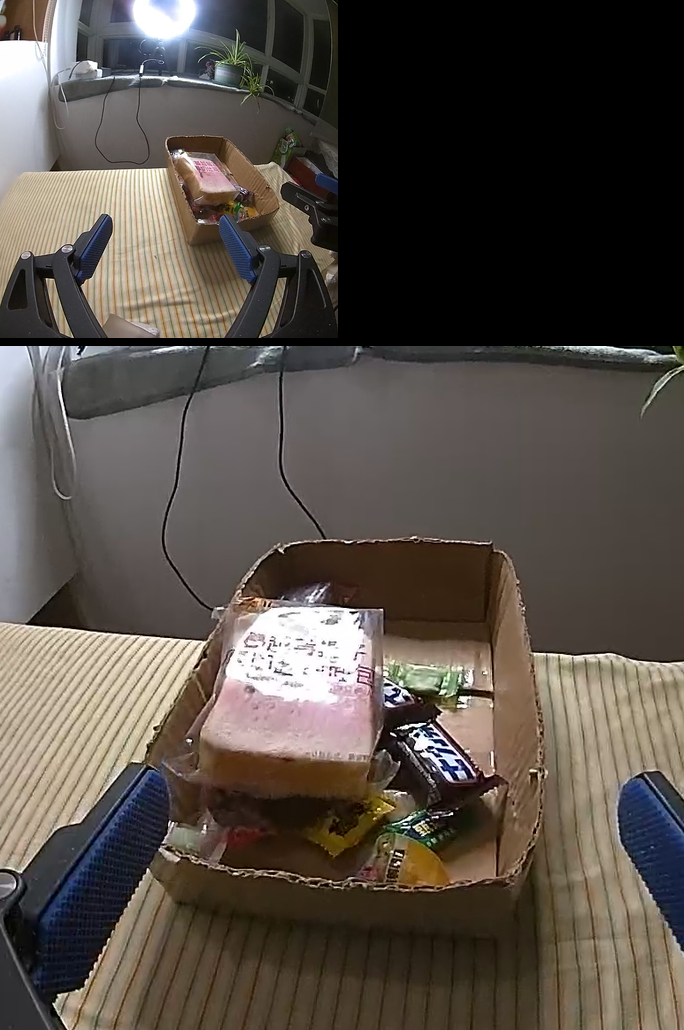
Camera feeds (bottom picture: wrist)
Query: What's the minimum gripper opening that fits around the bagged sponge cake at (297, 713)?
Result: Roughly 0.081 meters
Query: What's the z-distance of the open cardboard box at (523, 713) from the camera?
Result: Roughly 0.262 meters
